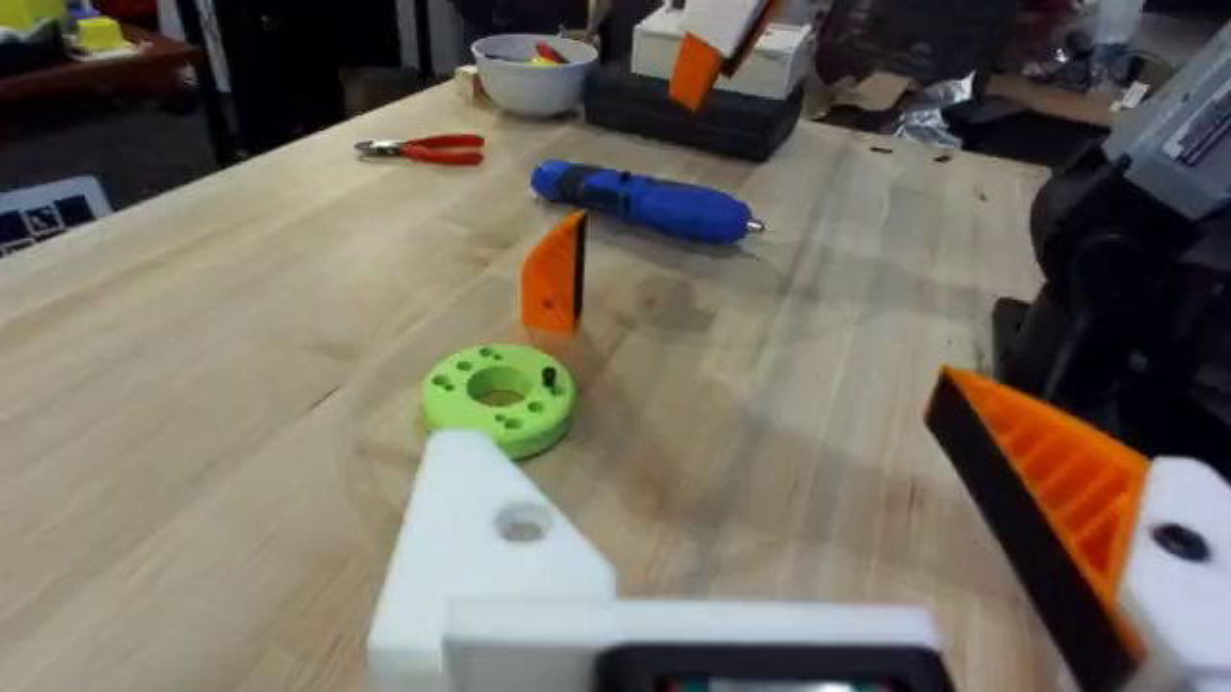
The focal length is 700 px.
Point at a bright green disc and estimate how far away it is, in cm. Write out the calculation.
Location: (497, 387)
Edge pixels: (431, 371), (570, 420)
Size in the image = √((570 - 431)² + (420 - 371)²) = 147 px
Real size ≈ 8.9 cm
Distance from the camera = focal length · real size / size in the image = 700 · 8.9 / 147 = 42.4 cm
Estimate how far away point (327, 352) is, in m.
0.459
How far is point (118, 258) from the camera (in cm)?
53.3
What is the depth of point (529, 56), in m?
0.894
